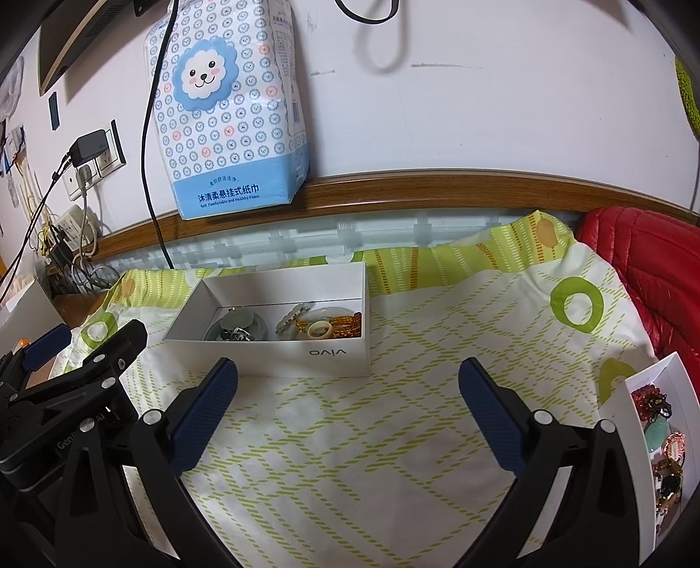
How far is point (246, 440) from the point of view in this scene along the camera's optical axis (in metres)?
0.167

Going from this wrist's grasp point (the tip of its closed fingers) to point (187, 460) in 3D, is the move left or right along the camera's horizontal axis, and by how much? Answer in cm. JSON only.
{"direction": "left", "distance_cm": 4.5}

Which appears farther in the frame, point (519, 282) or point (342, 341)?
point (519, 282)

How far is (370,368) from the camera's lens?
0.678 feet

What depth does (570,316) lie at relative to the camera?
20.1 centimetres

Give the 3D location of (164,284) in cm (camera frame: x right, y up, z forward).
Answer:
(-26.8, 0.3, 32.9)

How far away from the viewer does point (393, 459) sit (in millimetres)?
147

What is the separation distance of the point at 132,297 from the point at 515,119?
1.944 feet

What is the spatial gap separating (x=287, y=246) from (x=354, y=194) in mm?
121

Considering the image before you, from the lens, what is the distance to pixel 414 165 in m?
0.287

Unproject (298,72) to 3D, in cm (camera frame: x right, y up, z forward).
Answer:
(-5.5, 24.2, 23.0)

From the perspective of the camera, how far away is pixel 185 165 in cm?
22.6

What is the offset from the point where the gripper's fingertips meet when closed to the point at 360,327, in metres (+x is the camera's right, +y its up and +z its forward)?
(0.010, 0.002, 0.091)

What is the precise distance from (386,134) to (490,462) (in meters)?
0.324

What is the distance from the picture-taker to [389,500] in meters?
0.125

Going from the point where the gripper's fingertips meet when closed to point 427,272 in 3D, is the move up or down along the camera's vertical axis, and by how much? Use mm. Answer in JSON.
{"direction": "up", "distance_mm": 52}

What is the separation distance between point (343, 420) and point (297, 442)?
0.037 meters

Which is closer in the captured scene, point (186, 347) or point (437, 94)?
point (186, 347)

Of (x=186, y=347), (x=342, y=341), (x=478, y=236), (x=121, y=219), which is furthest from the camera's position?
(x=121, y=219)

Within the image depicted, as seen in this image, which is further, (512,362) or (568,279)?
(568,279)

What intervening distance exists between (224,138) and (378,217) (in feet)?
0.649

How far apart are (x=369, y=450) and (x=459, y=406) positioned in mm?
70

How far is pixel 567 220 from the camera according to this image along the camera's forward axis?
26.8 centimetres

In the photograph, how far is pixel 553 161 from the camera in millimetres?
244

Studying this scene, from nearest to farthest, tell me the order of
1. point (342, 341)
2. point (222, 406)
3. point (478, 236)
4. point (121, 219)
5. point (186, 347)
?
point (222, 406) → point (342, 341) → point (186, 347) → point (478, 236) → point (121, 219)

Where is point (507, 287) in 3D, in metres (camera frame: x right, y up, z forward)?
(0.169, -0.001, 0.247)

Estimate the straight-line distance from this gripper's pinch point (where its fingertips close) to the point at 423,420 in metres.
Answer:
0.084
